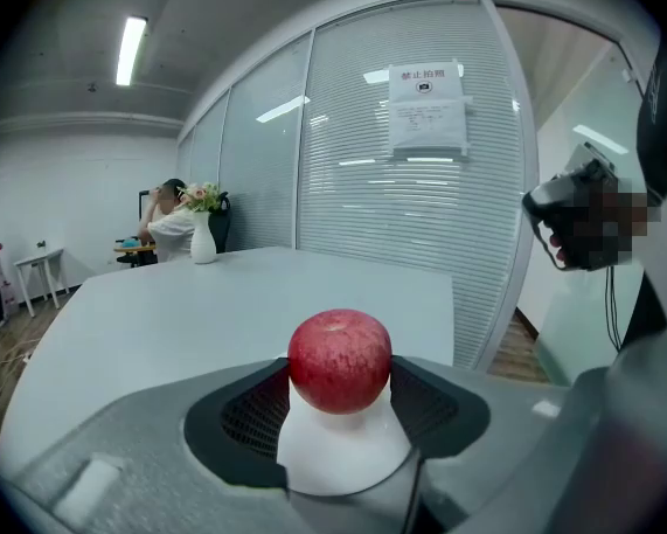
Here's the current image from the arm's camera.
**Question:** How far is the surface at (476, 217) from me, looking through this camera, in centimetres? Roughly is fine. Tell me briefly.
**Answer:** 55 centimeters.

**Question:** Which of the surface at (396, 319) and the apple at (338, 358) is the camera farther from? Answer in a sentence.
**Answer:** The surface at (396, 319) sits farther back.

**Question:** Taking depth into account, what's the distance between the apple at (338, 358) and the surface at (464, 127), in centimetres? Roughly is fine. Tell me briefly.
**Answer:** Roughly 89 centimeters.

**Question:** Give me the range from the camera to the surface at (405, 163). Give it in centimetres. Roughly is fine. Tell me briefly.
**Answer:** 66 centimeters from the camera.

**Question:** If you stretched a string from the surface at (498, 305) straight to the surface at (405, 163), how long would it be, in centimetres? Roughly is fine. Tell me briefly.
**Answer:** Looks like 72 centimeters.

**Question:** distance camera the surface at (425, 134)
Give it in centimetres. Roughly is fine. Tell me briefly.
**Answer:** Around 58 centimeters.

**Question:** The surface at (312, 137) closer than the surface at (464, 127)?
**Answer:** no

